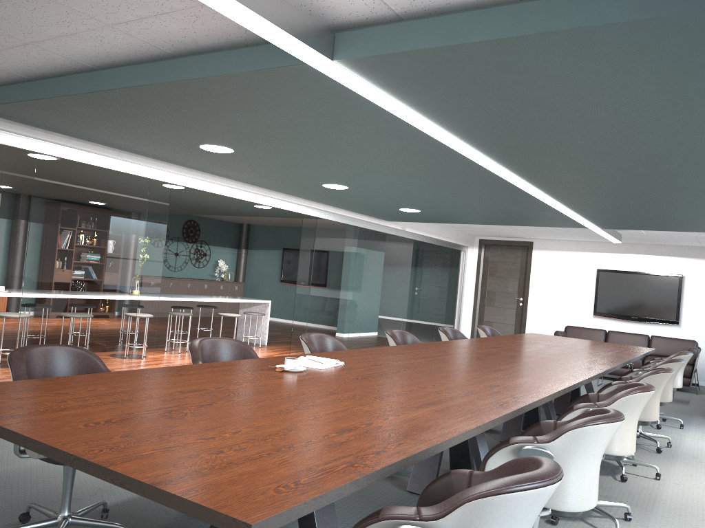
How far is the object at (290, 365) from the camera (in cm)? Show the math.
Opposite edges: (275, 366), (305, 367)
True size ~ 14.5 cm
Size in pixels = sqrt((305 - 275)**2 + (367 - 366)**2) = 30 px
Focal length ~ 610 px
Distance = focal length * true size / size in pixels = 610 * 14.5 / 30 = 294.8 cm
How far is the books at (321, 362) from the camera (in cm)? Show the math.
Opposite edges: (298, 357), (343, 365)
True size ~ 24.2 cm
Size in pixels = sqrt((343 - 298)**2 + (365 - 357)**2) = 46 px
Distance = focal length * true size / size in pixels = 610 * 24.2 / 46 = 320.9 cm
